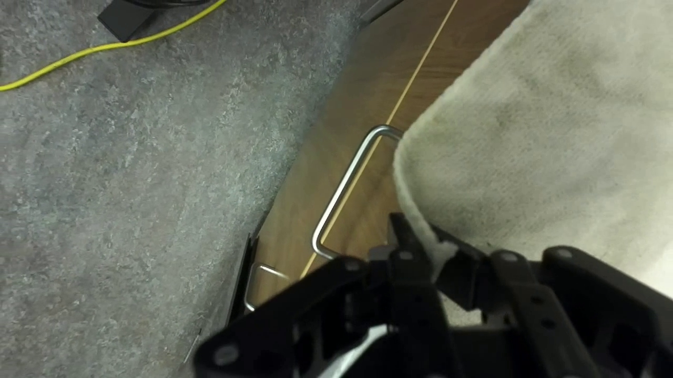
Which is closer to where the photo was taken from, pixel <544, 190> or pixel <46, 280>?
Pixel <544, 190>
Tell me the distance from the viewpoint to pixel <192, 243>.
1.139 m
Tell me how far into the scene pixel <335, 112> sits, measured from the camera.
0.702 m
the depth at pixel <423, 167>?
0.165 m
